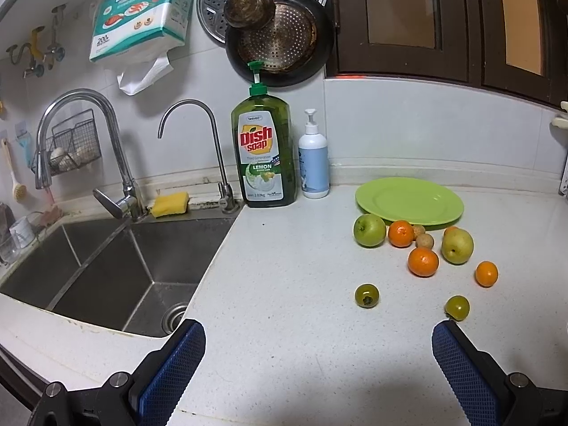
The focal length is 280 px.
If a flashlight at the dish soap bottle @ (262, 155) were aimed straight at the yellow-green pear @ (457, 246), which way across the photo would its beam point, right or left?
Right.
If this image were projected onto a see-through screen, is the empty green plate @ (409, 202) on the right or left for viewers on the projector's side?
Right.
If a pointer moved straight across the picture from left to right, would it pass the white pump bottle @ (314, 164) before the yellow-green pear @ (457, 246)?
Yes.
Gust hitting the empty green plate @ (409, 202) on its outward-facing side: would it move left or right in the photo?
Left.
